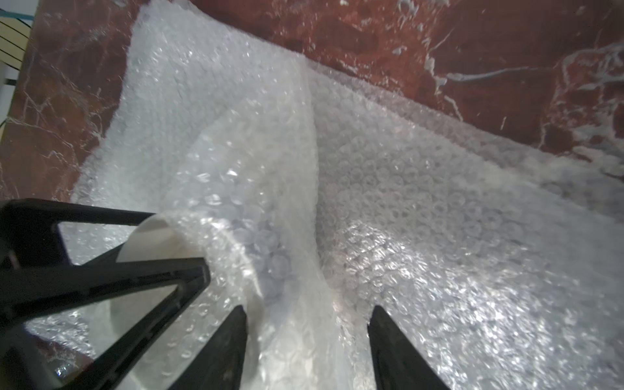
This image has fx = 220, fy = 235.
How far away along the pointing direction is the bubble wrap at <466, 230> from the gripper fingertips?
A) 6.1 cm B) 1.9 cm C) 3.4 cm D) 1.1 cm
A
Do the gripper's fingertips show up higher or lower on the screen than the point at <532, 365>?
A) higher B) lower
A
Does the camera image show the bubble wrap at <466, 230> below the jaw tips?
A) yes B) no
B
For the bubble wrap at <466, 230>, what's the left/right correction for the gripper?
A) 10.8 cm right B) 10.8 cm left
A
